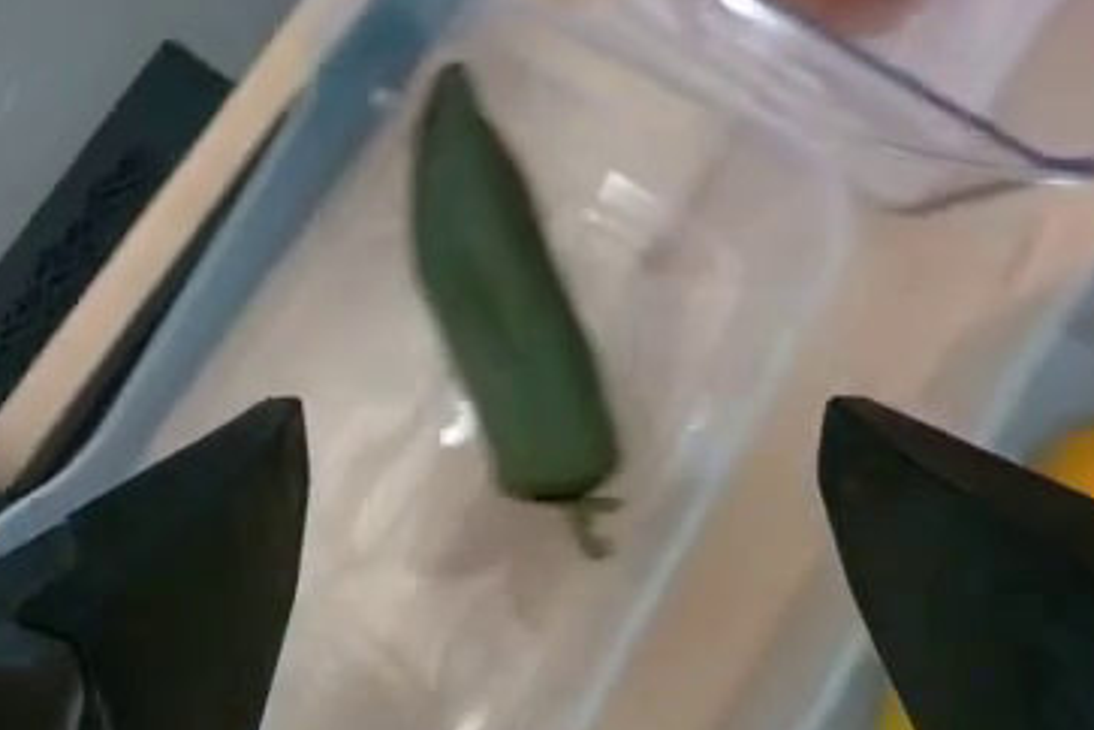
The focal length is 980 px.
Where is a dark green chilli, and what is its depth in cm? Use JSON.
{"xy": [510, 330], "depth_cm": 26.4}
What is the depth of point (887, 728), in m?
0.249
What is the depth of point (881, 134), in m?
0.204
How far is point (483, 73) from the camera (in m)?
0.313
